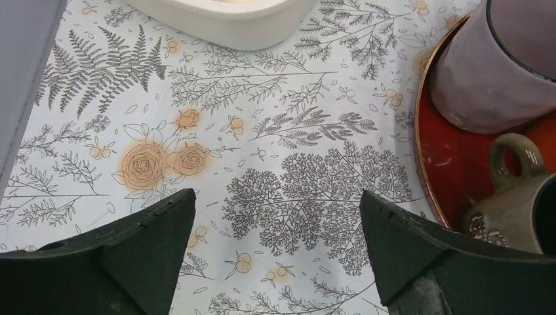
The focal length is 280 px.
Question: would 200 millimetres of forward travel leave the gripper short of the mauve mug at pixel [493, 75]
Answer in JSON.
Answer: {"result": false}

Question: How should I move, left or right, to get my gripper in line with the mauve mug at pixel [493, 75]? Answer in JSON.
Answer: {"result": "right"}

